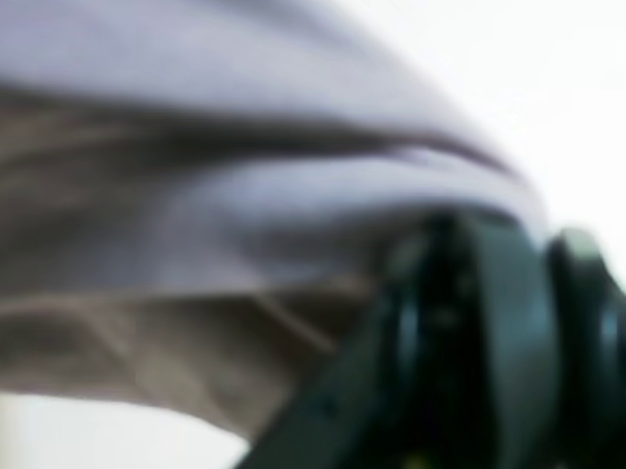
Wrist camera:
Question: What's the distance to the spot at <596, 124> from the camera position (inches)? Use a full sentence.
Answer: The camera is separated from the spot at <596, 124> by 16.5in.

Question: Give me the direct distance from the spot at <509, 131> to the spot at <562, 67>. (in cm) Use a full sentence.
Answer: The 3D distance between the spot at <509, 131> and the spot at <562, 67> comes to 4.6cm.

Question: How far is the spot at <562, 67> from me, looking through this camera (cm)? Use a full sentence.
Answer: The range from the camera to the spot at <562, 67> is 40.0cm.

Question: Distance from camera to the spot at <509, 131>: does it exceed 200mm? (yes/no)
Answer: Yes.

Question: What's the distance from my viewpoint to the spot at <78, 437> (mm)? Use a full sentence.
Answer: The spot at <78, 437> is at a depth of 295mm.

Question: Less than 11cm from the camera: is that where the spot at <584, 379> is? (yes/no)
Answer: Yes.

